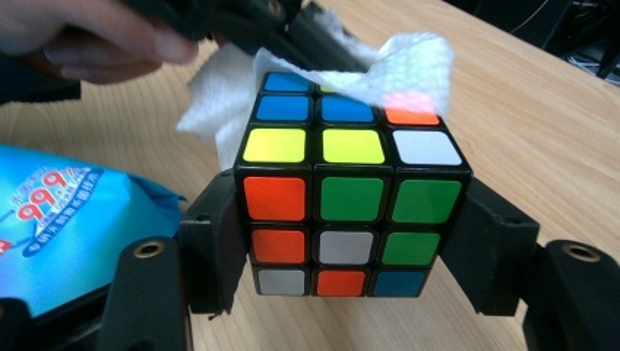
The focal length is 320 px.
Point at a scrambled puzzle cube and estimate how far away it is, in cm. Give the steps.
Pixel: (351, 192)
Endpoints: (234, 171), (446, 231)
Size in the image = sqrt((446 - 234)^2 + (231 - 171)^2) = 220 px
Real size: about 5.8 cm
Depth = focal length * real size / size in the image = 320 * 5.8 / 220 = 8.4 cm
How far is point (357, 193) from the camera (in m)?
0.078
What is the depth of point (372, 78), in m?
0.094
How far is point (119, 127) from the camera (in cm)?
24.8
